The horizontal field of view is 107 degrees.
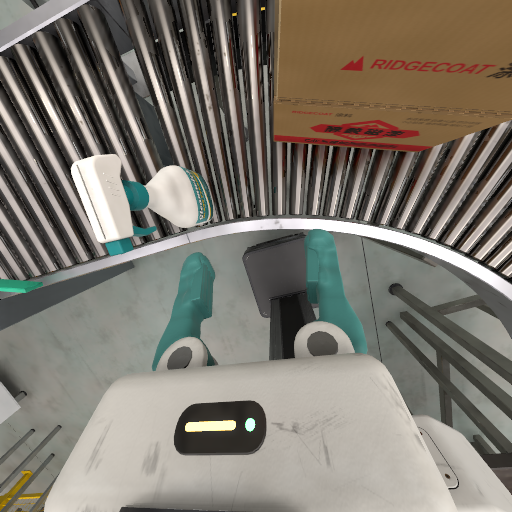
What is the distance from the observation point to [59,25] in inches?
14.16

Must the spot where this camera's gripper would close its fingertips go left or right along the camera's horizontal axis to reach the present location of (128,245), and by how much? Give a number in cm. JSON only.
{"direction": "left", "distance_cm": 12.9}

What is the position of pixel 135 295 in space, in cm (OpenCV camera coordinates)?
(-97.0, 31.8, 152.0)

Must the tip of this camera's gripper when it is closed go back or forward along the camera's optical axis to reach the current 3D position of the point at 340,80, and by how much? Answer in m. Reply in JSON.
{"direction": "forward", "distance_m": 0.057}

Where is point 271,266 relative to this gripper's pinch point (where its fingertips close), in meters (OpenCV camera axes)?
(0.089, 0.061, 0.968)

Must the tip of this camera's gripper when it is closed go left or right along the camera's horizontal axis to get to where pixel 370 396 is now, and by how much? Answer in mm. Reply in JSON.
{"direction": "right", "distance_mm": 21}

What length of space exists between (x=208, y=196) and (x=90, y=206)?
241mm

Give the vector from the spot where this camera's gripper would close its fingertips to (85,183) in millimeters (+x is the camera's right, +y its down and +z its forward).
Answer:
(-152, -64, 45)

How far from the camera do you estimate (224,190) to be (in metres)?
0.416

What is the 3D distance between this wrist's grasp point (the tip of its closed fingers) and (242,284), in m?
1.308

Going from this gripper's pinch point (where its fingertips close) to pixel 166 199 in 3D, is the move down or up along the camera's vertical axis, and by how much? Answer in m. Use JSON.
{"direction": "up", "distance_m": 0.078}

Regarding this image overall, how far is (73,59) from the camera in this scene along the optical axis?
37.3 centimetres

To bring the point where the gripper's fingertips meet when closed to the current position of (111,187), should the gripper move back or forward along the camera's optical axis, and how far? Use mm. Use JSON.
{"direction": "forward", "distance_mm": 56}

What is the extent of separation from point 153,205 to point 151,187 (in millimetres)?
22

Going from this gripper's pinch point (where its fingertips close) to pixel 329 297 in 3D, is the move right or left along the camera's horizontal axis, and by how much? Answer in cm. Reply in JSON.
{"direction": "right", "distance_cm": 2.9}

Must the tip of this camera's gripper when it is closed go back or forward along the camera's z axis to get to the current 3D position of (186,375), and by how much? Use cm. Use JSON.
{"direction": "back", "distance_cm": 7.5}

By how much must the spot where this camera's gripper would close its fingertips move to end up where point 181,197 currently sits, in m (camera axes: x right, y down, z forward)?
(-0.117, -0.091, 0.172)

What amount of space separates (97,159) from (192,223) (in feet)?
0.550

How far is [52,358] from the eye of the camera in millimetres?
1799

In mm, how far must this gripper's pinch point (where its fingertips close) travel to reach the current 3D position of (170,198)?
205
